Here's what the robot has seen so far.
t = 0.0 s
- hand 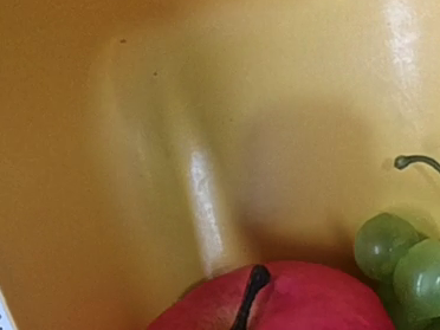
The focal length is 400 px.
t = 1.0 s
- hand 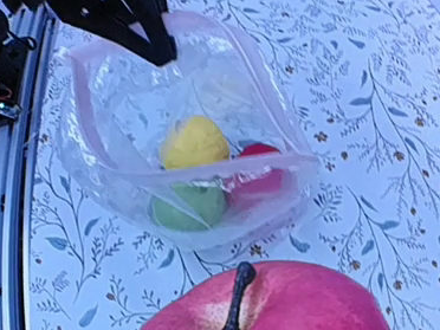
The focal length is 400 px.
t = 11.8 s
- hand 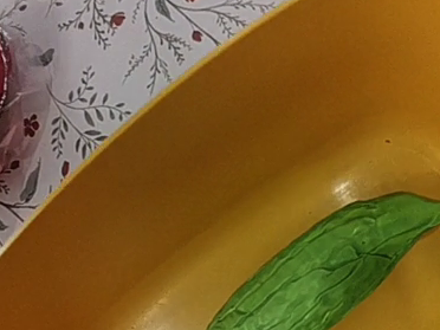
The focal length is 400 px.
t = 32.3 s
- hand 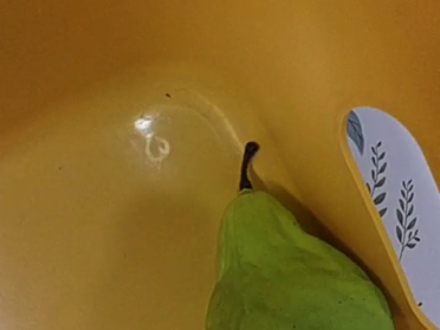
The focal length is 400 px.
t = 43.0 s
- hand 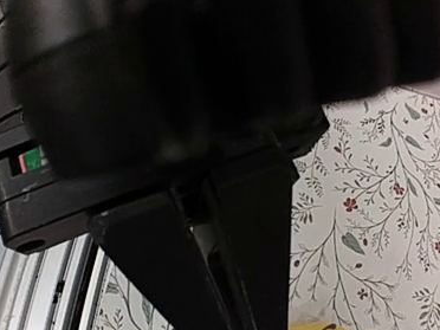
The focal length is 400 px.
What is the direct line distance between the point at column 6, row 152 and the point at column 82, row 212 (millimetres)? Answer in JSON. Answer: {"estimate_mm": 25}
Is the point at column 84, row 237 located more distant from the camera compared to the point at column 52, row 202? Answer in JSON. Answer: {"estimate": true}
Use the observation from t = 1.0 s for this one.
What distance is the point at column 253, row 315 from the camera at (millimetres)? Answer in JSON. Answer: {"estimate_mm": 84}
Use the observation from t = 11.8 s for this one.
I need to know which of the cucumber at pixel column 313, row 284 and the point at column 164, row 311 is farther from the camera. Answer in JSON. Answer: {"estimate": "point at column 164, row 311"}
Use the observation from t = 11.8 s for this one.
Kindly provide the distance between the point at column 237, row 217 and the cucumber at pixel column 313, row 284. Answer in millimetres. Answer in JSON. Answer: {"estimate_mm": 61}
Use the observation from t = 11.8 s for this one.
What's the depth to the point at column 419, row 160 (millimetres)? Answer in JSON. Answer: {"estimate_mm": 179}
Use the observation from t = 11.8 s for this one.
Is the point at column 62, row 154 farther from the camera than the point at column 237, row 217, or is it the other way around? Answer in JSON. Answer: {"estimate": "point at column 62, row 154"}
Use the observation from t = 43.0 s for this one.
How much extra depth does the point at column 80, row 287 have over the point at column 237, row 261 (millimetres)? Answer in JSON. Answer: {"estimate_mm": 291}
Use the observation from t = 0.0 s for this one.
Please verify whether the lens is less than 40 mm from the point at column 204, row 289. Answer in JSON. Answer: {"estimate": false}
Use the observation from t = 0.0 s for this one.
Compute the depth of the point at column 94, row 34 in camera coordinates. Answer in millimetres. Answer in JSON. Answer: {"estimate_mm": 103}
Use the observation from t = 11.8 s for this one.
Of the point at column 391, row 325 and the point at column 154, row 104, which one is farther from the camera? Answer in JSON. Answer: {"estimate": "point at column 391, row 325"}
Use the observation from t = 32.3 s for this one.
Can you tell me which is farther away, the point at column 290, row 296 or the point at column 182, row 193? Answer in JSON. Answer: {"estimate": "point at column 182, row 193"}
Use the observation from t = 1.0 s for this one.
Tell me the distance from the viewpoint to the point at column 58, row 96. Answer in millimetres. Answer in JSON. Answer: {"estimate_mm": 575}
